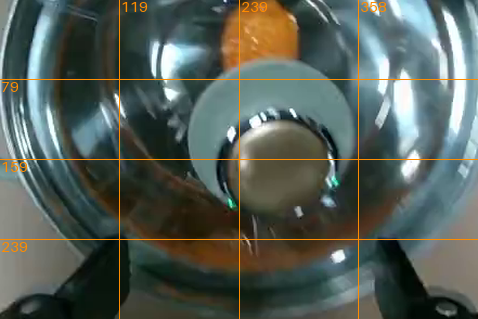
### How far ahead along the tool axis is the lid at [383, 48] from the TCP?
Roughly 113mm.

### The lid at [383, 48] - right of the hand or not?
Yep.

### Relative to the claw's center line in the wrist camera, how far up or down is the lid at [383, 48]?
Up 74mm.

